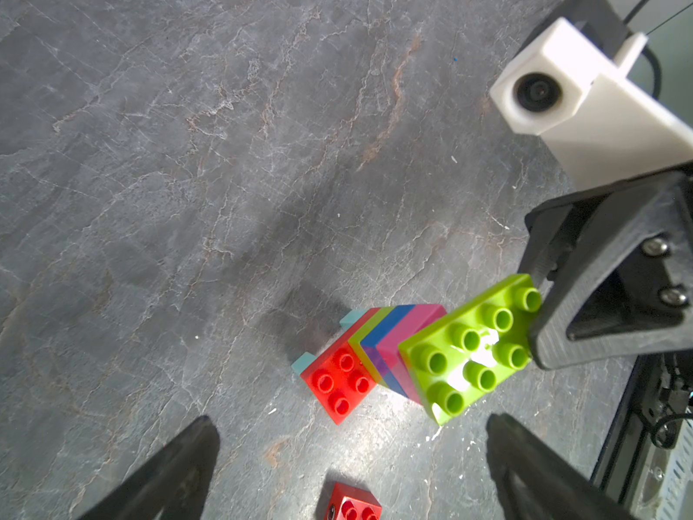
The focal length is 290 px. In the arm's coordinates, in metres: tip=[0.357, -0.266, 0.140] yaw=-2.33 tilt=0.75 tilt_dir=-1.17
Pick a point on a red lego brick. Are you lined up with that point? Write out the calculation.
Red lego brick: at (338, 379)
Going straight down, the gripper lands at: (304, 383)
Gap right in the image ≈ 0.019 m
Gap up in the image ≈ 0.002 m
Image right, in the arm's axes = (cos(yaw), sin(yaw)) = (cos(-2.33), sin(-2.33)) = (-0.688, -0.725)
Image up, in the arm's axes = (-sin(yaw), cos(yaw)) = (0.725, -0.688)
Move = gap right · image right + gap up · image up = 0.019 · (-0.688, -0.725) + 0.002 · (0.725, -0.688) = (-0.012, -0.015) m
Goal = tip + move = (0.357, -0.266) + (-0.012, -0.015) = (0.345, -0.281) m
Length of the move = √((-0.012)² + (-0.015)²) = 0.019 m
Lined up (within 0.02 m)? 0.019 < 0.02, so yes
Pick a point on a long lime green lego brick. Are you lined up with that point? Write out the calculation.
Long lime green lego brick: at (469, 347)
Going straight down, the gripper lands at: (304, 383)
Gap right in the image ≈ 0.049 m
Gap up in the image ≈ 0.023 m
Image right, in the arm's axes = (cos(yaw), sin(yaw)) = (cos(-2.33), sin(-2.33)) = (-0.688, -0.725)
Image up, in the arm's axes = (-sin(yaw), cos(yaw)) = (0.725, -0.688)
Move = gap right · image right + gap up · image up = 0.049 · (-0.688, -0.725) + 0.023 · (0.725, -0.688) = (-0.017, -0.051) m
Goal = tip + move = (0.357, -0.266) + (-0.017, -0.051) = (0.340, -0.317) m
Length of the move = √((-0.017)² + (-0.051)²) = 0.054 m
Lined up (within 0.02 m)? 0.054 ≥ 0.02, so no
